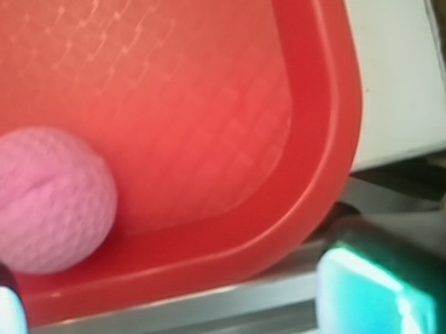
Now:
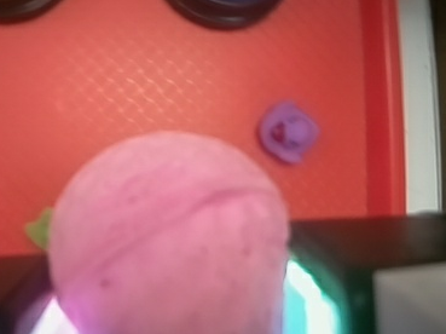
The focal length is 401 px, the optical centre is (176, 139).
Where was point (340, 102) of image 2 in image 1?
out of view
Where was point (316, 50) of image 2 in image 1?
out of view
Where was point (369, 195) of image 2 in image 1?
out of view
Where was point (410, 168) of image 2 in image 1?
out of view
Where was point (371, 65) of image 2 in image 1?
out of view
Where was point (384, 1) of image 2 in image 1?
out of view
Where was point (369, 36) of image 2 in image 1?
out of view
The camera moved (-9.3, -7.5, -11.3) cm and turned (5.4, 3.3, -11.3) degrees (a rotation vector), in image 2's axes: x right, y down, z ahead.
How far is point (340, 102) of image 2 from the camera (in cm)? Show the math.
Match in image 1: out of view, so can't triangulate
Depth by eye ≈ 25.9 cm
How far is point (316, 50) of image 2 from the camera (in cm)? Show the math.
Match in image 1: out of view, so can't triangulate
Depth by eye ≈ 25.8 cm
